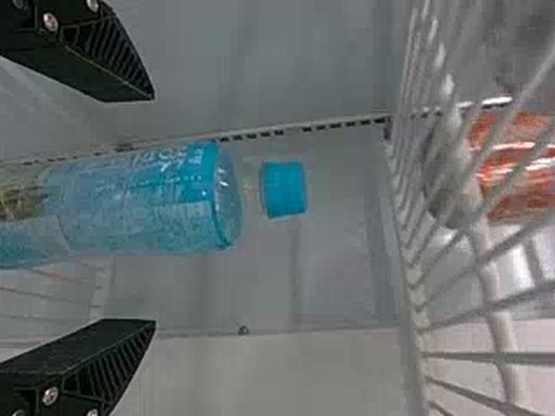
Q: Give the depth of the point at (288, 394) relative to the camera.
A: about 30.7 cm
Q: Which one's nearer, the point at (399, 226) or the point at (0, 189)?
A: the point at (0, 189)
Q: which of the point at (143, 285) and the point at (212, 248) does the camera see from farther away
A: the point at (143, 285)
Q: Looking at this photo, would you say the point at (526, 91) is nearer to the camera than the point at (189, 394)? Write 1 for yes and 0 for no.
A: 1
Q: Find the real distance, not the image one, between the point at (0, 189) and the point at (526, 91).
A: about 25.1 cm
